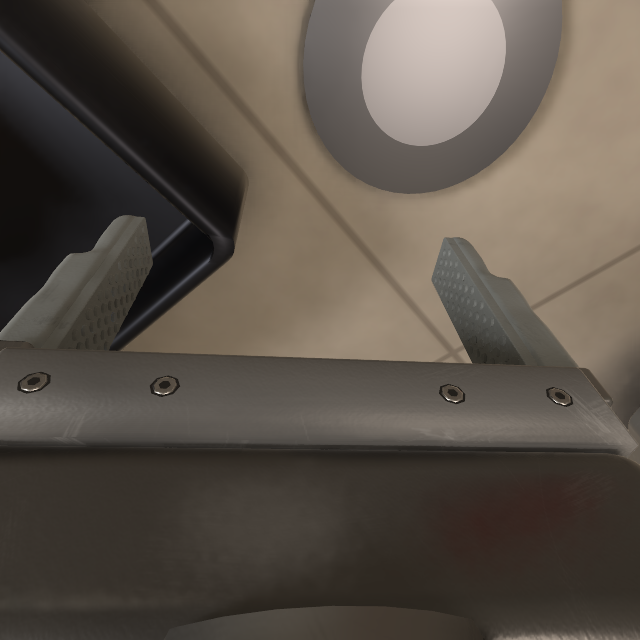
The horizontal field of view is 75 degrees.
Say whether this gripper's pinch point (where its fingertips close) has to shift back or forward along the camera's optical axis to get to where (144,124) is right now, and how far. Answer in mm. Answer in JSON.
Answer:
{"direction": "forward", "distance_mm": 75}

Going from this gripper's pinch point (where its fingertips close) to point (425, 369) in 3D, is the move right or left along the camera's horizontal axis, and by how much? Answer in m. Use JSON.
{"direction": "right", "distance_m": 0.029}

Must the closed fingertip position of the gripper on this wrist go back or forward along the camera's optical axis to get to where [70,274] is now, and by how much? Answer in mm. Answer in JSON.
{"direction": "back", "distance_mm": 46}

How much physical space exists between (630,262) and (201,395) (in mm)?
487

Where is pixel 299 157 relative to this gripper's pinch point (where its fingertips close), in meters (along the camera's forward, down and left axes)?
(0.176, -0.105, 0.008)

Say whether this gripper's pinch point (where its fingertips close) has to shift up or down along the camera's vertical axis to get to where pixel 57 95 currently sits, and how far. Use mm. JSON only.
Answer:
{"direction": "up", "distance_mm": 79}

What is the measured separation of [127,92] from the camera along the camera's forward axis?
242 millimetres

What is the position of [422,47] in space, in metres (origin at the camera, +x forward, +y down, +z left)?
(0.280, -0.184, -0.069)

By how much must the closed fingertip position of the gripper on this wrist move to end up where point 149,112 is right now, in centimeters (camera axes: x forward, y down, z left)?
(8.9, -9.8, 9.4)

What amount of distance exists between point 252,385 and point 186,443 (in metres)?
0.014

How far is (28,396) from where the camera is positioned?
66 mm

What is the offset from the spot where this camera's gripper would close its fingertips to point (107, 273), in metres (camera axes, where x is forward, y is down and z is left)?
(-0.042, 0.014, 0.052)

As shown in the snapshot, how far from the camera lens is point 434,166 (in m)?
0.333

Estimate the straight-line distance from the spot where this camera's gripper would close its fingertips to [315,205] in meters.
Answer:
0.214

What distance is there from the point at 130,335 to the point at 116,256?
0.178 meters

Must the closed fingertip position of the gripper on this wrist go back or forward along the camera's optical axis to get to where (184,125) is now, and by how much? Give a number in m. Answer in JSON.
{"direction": "forward", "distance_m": 0.123}

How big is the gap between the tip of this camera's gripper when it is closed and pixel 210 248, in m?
0.116

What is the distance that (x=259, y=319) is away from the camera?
435mm

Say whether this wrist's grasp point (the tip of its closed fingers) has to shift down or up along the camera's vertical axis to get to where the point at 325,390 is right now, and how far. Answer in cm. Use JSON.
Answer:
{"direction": "down", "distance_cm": 3.9}

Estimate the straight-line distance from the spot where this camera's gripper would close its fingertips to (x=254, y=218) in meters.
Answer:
0.220
